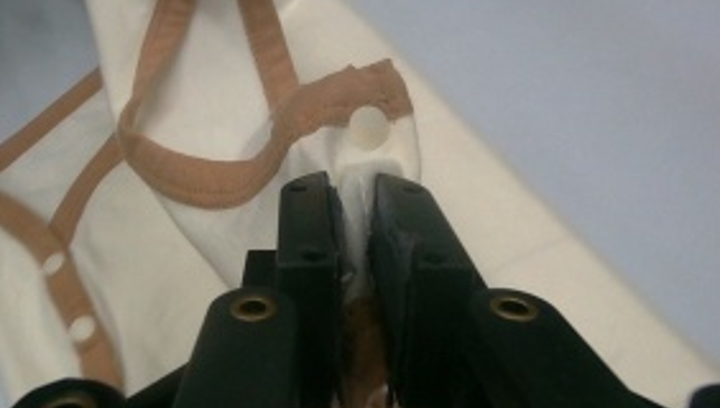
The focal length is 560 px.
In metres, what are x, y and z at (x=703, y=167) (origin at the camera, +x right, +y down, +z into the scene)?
(0.154, -0.017, 0.270)

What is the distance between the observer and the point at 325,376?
78mm

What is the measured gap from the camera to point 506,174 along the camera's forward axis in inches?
9.93

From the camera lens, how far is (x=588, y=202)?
0.817ft

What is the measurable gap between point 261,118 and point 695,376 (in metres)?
0.173

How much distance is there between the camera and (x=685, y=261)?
0.236m

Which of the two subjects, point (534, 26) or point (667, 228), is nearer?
point (667, 228)

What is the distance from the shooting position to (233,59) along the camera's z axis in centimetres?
16.4

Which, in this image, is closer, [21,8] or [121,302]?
[121,302]

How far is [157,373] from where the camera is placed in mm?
179

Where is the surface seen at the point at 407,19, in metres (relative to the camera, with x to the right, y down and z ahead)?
(0.025, -0.104, 0.313)

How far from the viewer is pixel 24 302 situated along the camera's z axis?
18.7 cm

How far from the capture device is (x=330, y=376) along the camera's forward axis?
7.8 cm

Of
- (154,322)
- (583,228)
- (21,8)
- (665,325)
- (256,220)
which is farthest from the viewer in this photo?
(21,8)

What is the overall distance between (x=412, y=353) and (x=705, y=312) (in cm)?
18.9

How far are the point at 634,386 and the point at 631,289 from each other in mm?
40

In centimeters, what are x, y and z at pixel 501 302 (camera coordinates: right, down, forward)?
(1.8, 1.3, 7.4)

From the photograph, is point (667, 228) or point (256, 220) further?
point (667, 228)

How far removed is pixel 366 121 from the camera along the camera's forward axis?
110 millimetres

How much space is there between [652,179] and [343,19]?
0.564 ft

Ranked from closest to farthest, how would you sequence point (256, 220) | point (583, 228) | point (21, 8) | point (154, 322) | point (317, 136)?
point (317, 136)
point (256, 220)
point (154, 322)
point (583, 228)
point (21, 8)

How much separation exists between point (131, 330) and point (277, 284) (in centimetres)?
13.4

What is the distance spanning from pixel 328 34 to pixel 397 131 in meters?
0.201
